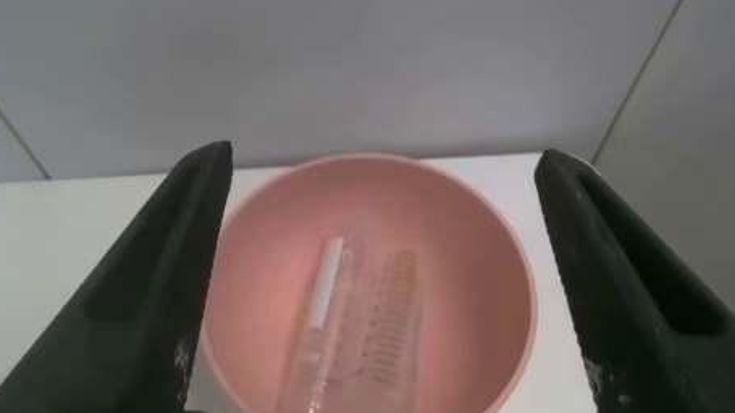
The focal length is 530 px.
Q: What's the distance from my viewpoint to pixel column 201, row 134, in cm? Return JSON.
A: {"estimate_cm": 33.2}
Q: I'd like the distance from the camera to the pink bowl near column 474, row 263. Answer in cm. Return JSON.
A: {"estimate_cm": 26.7}
